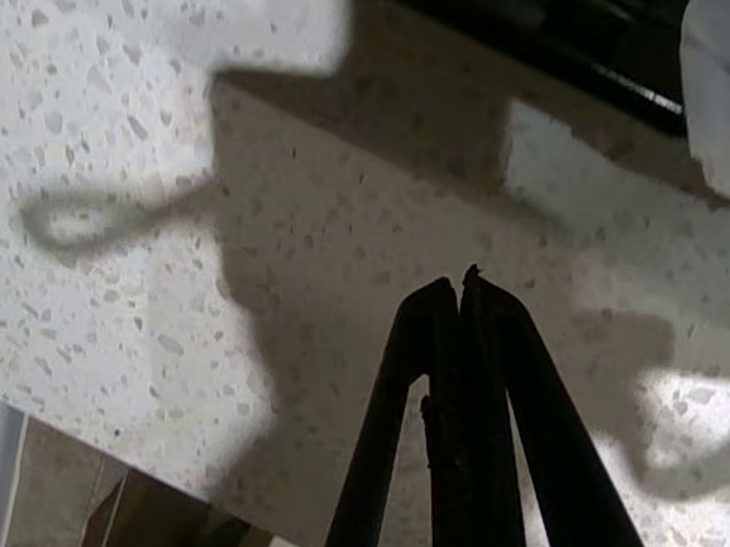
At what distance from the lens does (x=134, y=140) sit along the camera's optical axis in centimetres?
18.6

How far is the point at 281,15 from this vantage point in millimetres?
167

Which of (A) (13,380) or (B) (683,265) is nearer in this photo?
(B) (683,265)

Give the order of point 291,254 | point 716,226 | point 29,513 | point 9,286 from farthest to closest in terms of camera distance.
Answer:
1. point 29,513
2. point 9,286
3. point 291,254
4. point 716,226

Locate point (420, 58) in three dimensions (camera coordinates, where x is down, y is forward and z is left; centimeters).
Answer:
(-4.1, 16.3, -1.1)

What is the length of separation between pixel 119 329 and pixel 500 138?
10.6 centimetres

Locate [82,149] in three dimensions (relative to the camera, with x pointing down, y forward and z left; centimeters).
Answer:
(-2.7, 19.0, 6.3)

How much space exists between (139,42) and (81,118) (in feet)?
0.076

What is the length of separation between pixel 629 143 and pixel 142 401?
136 mm

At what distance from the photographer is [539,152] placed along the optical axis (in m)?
0.165

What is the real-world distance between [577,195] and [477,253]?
0.079 feet

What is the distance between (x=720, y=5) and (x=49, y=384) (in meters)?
0.184

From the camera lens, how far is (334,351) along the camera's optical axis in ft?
0.638

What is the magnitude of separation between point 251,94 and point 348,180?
26 millimetres

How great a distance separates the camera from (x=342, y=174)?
0.177 meters

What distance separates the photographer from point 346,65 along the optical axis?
168 mm

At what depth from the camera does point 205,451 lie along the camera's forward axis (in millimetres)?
218

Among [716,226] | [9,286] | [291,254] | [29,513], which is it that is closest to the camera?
[716,226]

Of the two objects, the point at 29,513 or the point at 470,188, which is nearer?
the point at 470,188

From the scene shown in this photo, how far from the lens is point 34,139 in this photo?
19.2cm

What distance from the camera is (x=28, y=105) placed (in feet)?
0.621

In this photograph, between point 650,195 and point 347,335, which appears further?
point 347,335

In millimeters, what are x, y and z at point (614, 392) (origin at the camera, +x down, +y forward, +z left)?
(27, 181, -56)
